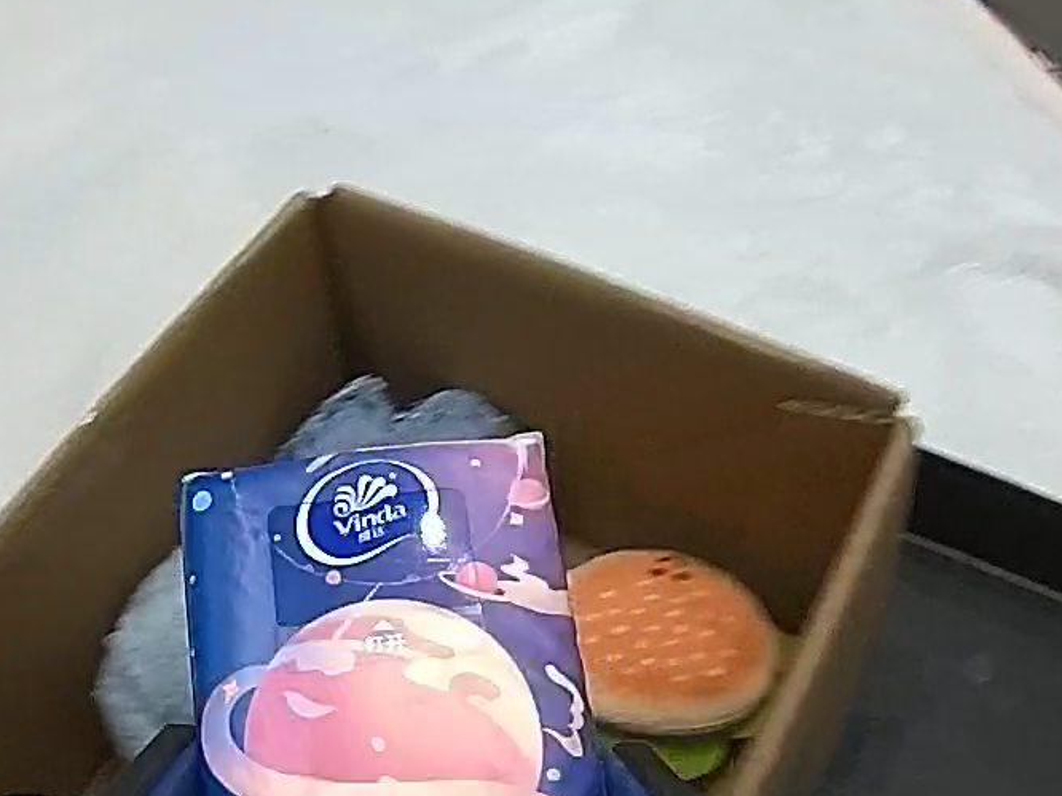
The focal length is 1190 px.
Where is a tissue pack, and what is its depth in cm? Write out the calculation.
Pixel: (397, 756)
Opposite edges: (201, 742), (581, 691)
Size in the image = √((581 − 201)² + (742 − 691)²) = 383 px
Actual size ≈ 4.1 cm
Distance = focal length × actual size / size in the image = 1190 × 4.1 / 383 = 12.7 cm
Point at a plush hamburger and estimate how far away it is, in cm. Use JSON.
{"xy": [681, 656], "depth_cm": 25.6}
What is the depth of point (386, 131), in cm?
46.4
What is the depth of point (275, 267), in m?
0.273
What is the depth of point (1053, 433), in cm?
32.6
